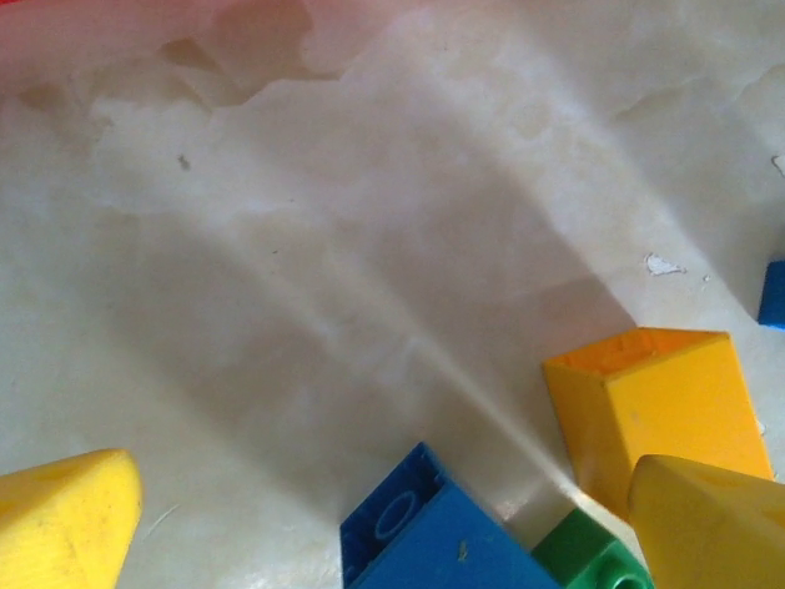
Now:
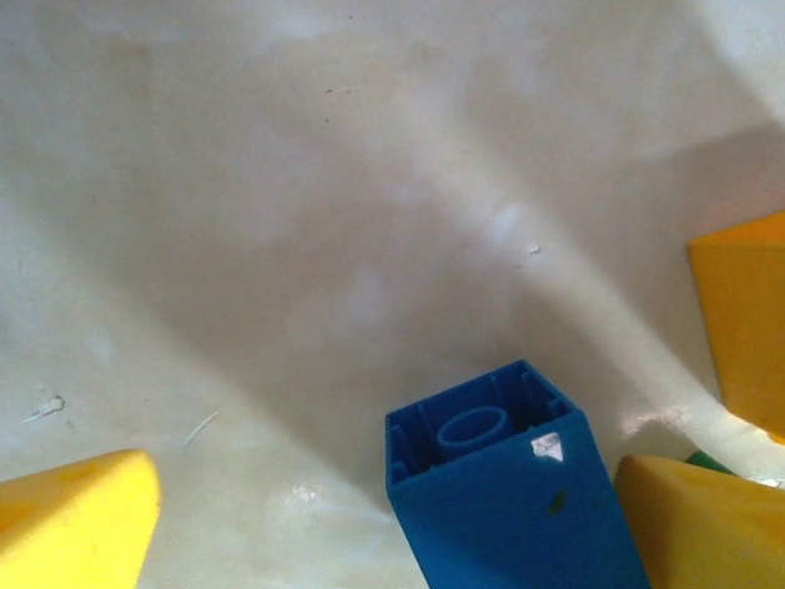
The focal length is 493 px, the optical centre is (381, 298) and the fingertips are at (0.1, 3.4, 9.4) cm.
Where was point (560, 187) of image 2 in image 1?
[447, 323]
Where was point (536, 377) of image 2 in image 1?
[428, 457]
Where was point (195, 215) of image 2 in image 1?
[164, 344]
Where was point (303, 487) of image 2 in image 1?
[247, 568]
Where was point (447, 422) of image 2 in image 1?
[380, 517]
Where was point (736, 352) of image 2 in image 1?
[580, 447]
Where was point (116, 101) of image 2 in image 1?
[106, 256]
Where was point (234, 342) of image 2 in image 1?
[192, 445]
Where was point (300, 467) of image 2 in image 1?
[245, 550]
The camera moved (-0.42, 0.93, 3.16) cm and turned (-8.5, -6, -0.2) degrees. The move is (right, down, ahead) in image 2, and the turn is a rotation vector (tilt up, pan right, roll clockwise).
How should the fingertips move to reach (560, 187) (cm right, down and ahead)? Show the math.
Same point in image 1: (447, 323)
Lens distortion: small
Without the rotation = (447, 323) rotated by (8.5, 6, 0.2) degrees = (501, 250)
Shift in y = 250 − 187 = 63 px
Pixels from centre = 250 − 298 = -48 px
Depth = (focal length × move down − pixels from centre × move ahead) / shift = (493 × 0.93 − (-48) × 3.16) / 63 = (458.49 − (-151.68)) / 63 = 610.17 / 63 = 9.7 cm
Right of the camera = (x − centre x) × depth / focal length = (560 − 381) × 9.7 / 493 = 3.5 cm
Down from the camera = (y − centre y) × depth / focal length = (187 − 298) × 9.7 / 493 = -2.2 cm
Offset = (right, down, depth) − fingertips = (3.5, -2.2, 9.7) − (0.1, 3.4, 9.4) = (3.4, -5.6, 0.3) cm
Between the fingers? no
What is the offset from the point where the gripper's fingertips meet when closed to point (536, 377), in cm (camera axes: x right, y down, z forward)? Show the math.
Same point in image 1: (428, 457)
Lens distortion: small
Without the rotation = (428, 457) rotated by (8.5, 6, 0.2) degrees = (478, 381)
Shift in x = 478 − 536 = -58 px
Pixels from centre = 478 − 381 = 97 px
Depth = (focal length × move right − pixels from centre × move ahead) / shift = (493 × (-0.42) − 97 × 3.16) / (-58) = (-207.06 − 306.52) / (-58) = -513.58 / (-58) = 8.9 cm
Right of the camera = (x − centre x) × depth / focal length = (536 − 381) × 8.9 / 493 = 2.8 cm
Down from the camera = (y − centre y) × depth / focal length = (377 − 298) × 8.9 / 493 = 1.4 cm
Offset = (right, down, depth) − fingertips = (2.8, 1.4, 8.9) − (0.1, 3.4, 9.4) = (2.7, -2.0, -0.5) cm
Between the fingers? no
